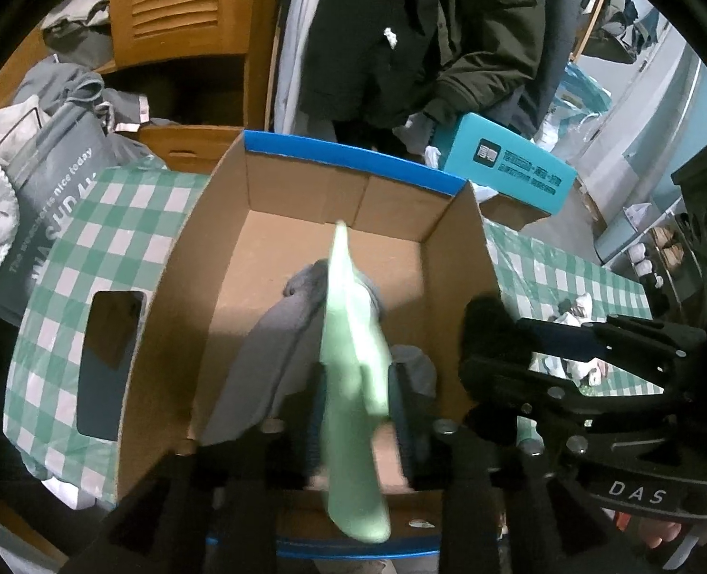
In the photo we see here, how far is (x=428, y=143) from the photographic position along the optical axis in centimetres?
56.5

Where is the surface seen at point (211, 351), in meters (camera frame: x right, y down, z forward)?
(-0.129, 0.058, 0.239)

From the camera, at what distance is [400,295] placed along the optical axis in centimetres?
30.9

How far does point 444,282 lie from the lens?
0.279 m

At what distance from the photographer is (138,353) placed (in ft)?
0.419

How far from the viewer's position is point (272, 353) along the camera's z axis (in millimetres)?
183

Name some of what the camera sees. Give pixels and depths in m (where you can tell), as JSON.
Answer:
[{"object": "grey garment", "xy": [272, 350], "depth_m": 0.184}, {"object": "pale green cloth", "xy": [353, 336]}, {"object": "open cardboard box", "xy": [225, 241], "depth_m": 0.260}]

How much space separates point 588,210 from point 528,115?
1464 millimetres

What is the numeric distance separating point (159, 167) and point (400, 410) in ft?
1.874

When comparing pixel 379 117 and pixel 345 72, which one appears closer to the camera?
pixel 345 72

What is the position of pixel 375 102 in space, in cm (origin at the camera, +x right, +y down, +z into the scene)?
(4.2, -35.9, 48.4)

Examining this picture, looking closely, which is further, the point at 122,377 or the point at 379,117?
the point at 379,117

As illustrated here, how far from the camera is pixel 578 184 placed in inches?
56.70

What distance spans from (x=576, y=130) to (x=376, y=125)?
0.457 meters

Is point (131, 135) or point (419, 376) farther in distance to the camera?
point (131, 135)

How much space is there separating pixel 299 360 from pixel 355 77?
1.631 feet

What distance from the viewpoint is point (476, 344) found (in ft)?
0.436

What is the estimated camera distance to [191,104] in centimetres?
63.6
